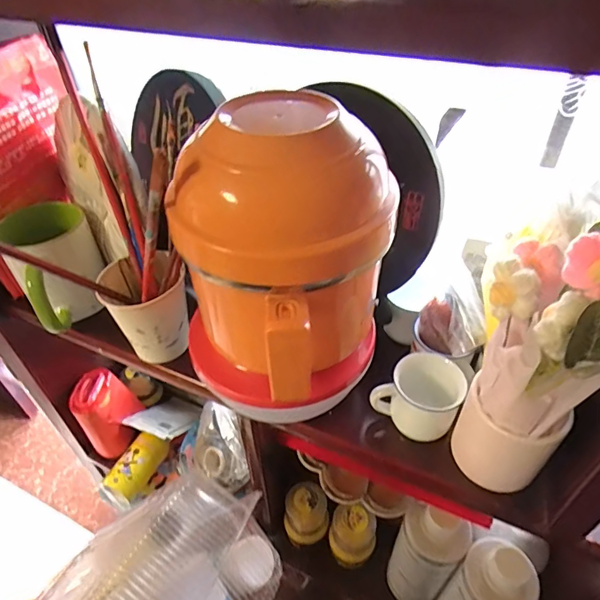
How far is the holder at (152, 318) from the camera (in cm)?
40.7
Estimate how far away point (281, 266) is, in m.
0.233
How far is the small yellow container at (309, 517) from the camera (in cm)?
54.4
